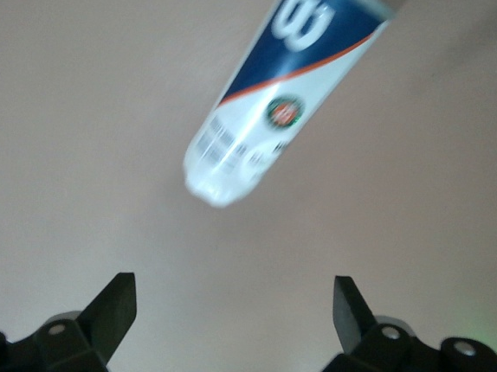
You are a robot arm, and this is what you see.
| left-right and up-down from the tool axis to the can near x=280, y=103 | Right: 0.028 m, up: 0.102 m |
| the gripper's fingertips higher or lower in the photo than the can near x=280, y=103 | Lower |
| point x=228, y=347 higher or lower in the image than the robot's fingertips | Lower |
